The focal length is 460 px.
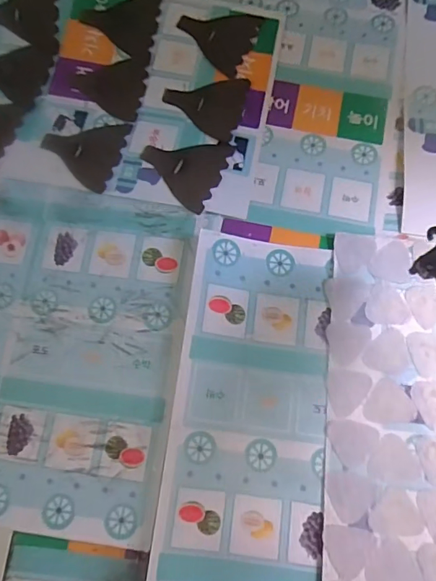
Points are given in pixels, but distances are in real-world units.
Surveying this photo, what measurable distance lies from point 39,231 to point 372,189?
493 mm

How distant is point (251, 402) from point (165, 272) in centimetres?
21.2

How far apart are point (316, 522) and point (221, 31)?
737 mm

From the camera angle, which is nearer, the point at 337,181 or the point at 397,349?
the point at 397,349

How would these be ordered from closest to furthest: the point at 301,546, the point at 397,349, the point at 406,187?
1. the point at 301,546
2. the point at 397,349
3. the point at 406,187

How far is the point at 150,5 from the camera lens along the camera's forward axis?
0.74 meters

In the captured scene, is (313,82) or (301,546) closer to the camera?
(301,546)

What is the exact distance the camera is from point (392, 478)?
0.57 meters

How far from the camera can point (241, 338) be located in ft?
2.01

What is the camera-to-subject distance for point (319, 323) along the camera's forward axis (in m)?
0.62

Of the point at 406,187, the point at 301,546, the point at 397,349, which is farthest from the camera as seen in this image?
the point at 406,187

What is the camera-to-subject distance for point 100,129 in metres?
0.70

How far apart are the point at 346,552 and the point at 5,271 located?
0.58m

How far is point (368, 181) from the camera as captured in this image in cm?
68.1

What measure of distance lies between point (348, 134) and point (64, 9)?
0.50 m

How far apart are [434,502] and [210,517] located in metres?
0.28

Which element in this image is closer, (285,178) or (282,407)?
(282,407)

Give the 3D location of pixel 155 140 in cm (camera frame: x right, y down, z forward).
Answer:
(-9.4, -22.8, 69.7)

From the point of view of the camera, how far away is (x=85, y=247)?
665 millimetres

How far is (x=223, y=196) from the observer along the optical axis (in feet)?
2.19

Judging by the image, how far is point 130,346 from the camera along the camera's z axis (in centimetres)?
62.2

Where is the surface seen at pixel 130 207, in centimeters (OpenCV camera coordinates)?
(-12.8, -12.2, 67.5)

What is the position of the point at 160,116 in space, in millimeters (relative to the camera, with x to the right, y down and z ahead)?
(-89, -269, 709)
